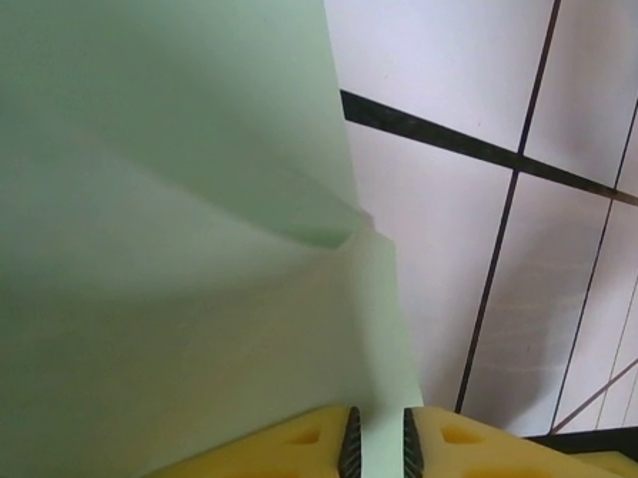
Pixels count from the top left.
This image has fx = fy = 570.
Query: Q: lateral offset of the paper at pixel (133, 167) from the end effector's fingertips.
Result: 26 mm to the left, approximately.
